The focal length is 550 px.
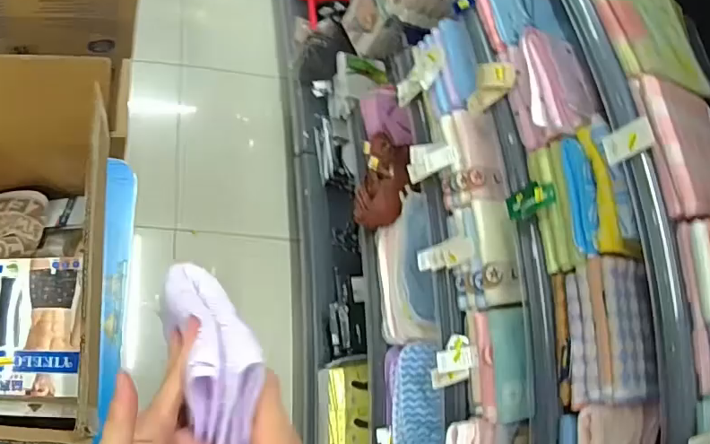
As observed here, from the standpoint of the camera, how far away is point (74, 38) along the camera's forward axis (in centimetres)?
85.9

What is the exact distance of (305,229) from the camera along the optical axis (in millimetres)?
1585

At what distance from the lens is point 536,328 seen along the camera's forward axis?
31.64 inches

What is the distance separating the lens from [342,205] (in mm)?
1621

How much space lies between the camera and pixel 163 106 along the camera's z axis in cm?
165.2

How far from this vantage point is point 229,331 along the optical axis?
1.172 ft

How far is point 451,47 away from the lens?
1030mm

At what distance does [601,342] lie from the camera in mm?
703

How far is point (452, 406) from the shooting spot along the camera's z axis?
950mm
